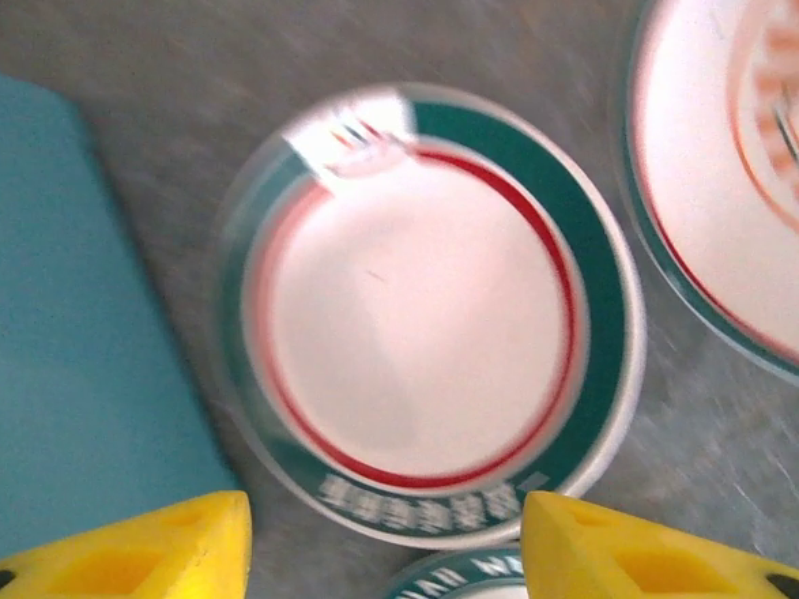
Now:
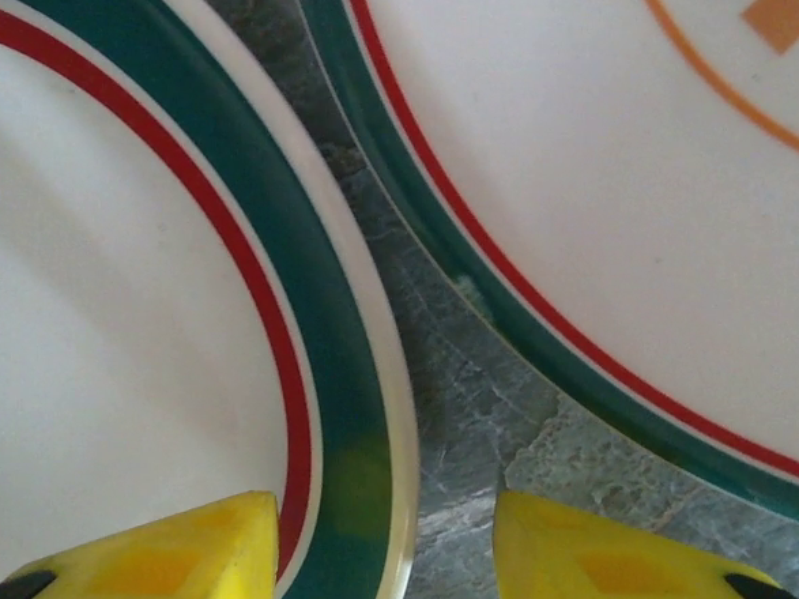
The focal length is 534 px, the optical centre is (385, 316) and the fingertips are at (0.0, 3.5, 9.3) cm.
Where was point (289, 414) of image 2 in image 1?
[567, 364]
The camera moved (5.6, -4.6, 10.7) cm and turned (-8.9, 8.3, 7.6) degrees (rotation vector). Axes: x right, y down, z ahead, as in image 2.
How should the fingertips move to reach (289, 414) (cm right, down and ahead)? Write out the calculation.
Match in image 1: (567, 364)
Lens distortion: small
Corrected for the turn = (567, 364) rotated by (8.9, -8.3, -7.6) degrees = (484, 262)
Disparity in x = 484 - 289 = 195 px
Pixels from centre = 484 - 385 = 99 px
Depth = (focal length * move right - pixels from centre * move ahead) / disparity = (534 * 5.6 - 99 * 10.7) / 195 = (2990.4 - 1059.3) / 195 = 1931.1 / 195 = 9.9 cm
Right of the camera = (x - centre x) * depth / focal length = (289 - 385) * 9.9 / 534 = -1.8 cm
Down from the camera = (y - centre y) * depth / focal length = (414 - 316) * 9.9 / 534 = 1.8 cm
From the fingertips = (right, down, depth) - fingertips = (-1.8, 1.8, 9.9) - (0.0, 3.5, 9.3) = (-1.8, -1.7, 0.6) cm
If I closed now, would that point be between the fingertips? maybe
